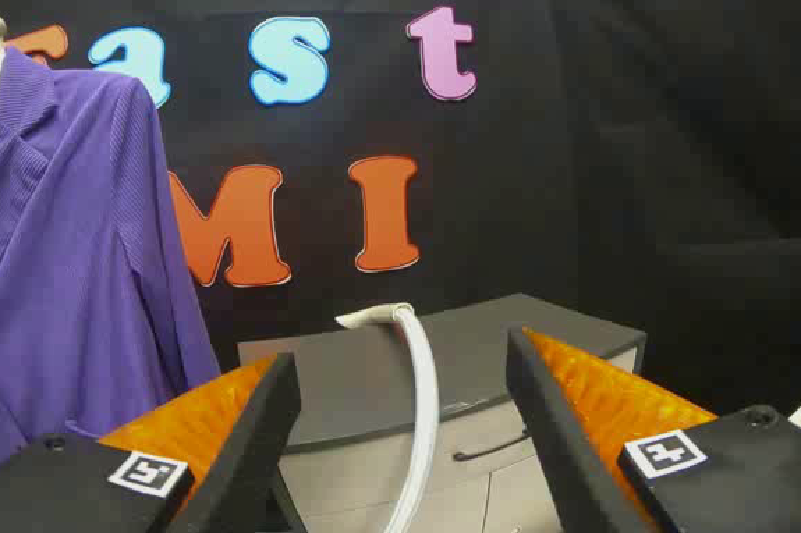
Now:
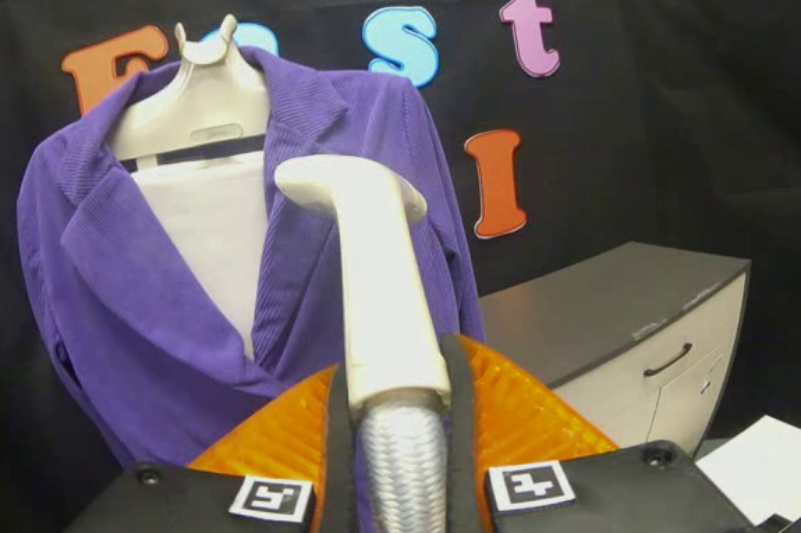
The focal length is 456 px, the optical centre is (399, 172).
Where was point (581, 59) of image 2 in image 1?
[503, 84]
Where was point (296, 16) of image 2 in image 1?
[187, 22]
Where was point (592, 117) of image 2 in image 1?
[509, 148]
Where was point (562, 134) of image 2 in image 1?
[469, 165]
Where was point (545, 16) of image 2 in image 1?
[463, 34]
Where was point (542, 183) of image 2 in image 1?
[440, 217]
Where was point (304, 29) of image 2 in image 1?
[193, 36]
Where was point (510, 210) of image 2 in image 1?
[400, 245]
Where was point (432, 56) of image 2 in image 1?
[321, 70]
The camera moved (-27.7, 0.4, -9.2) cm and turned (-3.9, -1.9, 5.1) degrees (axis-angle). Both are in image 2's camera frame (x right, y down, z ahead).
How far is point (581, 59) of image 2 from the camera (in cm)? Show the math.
Match in image 1: (503, 84)
Lens distortion: too large to triangulate
Estimated depth ≈ 138.9 cm
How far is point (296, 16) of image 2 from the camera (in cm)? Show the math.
Match in image 1: (187, 22)
Lens distortion: too large to triangulate
Estimated depth ≈ 108.5 cm
